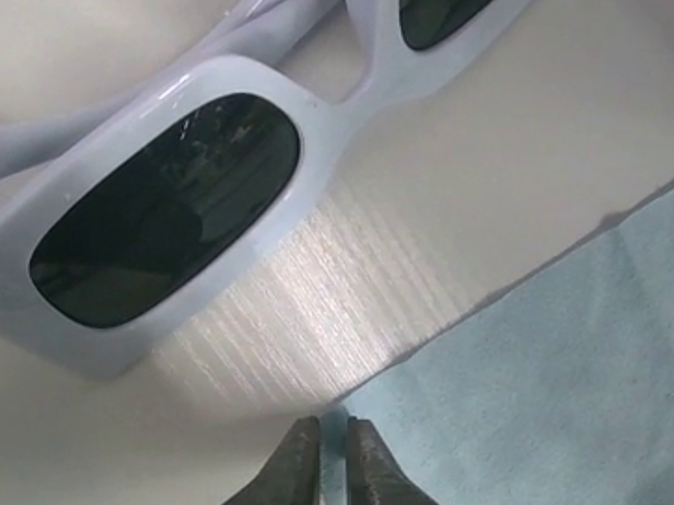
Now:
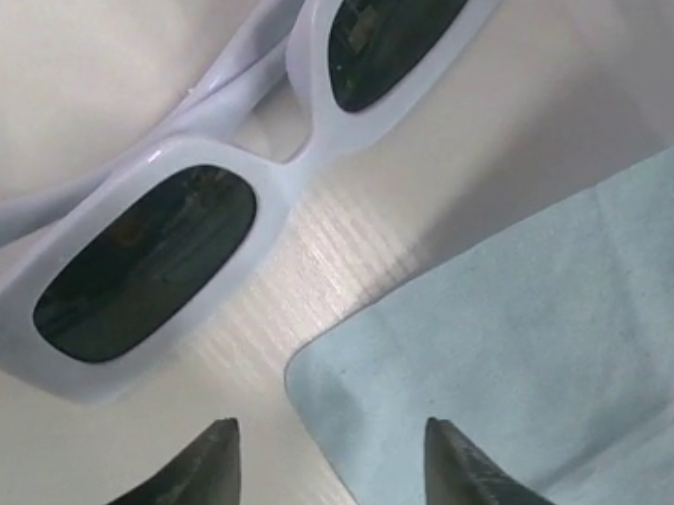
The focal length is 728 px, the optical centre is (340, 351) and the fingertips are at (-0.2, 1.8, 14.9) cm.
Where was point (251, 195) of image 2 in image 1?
[295, 137]
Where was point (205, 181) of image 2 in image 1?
[243, 115]
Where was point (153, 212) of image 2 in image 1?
[180, 147]
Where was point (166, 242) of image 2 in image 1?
[191, 186]
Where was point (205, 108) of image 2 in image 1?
[246, 33]
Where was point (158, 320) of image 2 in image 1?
[176, 282]
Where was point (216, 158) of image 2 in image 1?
[259, 88]
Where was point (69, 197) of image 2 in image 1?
[78, 127]
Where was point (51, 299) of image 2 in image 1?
[51, 246]
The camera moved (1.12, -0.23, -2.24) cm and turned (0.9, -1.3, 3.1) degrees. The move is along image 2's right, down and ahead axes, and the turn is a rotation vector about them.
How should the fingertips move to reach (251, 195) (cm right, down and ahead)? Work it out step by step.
Same point in image 1: (295, 137)
Lens distortion: small
With the camera's turn undone = (295, 137) rotated by (-0.9, 1.3, -3.1) degrees = (301, 152)
Disparity in x = 301 − 251 = 50 px
Pixels from centre = 301 − 340 = -39 px
Depth = (focal length × move right − pixels from centre × move ahead) / disparity = (728 × 1.12 − (-39) × (-2.24)) / 50 = (815.36 − 87.36) / 50 = 728 / 50 = 14.6 cm
Right of the camera = (x − centre x) × depth / focal length = (251 − 340) × 14.6 / 728 = -1.8 cm
Down from the camera = (y − centre y) × depth / focal length = (195 − 351) × 14.6 / 728 = -3.1 cm
Offset = (right, down, depth) − fingertips = (-1.8, -3.1, 14.6) − (-0.2, 1.8, 14.9) = (-1.6, -4.9, -0.3) cm
Would the fingertips close on that exact spot? no
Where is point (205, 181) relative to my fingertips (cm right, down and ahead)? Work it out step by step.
Same point in image 1: (243, 115)
Lens distortion: small
With the camera's turn undone = (243, 115) rotated by (-0.9, 1.3, -3.1) degrees = (248, 133)
Disparity in y = 133 − 181 = -48 px
Pixels from centre = 133 − 351 = -218 px
Depth = (focal length × move down − pixels from centre × move ahead) / disparity = (728 × (-0.23) − (-218) × (-2.24)) / (-48) = (-167.44 − 488.32) / (-48) = -655.76 / (-48) = 13.7 cm
Right of the camera = (x − centre x) × depth / focal length = (205 − 340) × 13.7 / 728 = -2.5 cm
Down from the camera = (y − centre y) × depth / focal length = (181 − 351) × 13.7 / 728 = -3.2 cm
Offset = (right, down, depth) − fingertips = (-2.5, -3.2, 13.7) − (-0.2, 1.8, 14.9) = (-2.3, -5.0, -1.2) cm
Would the fingertips close on that exact spot? no
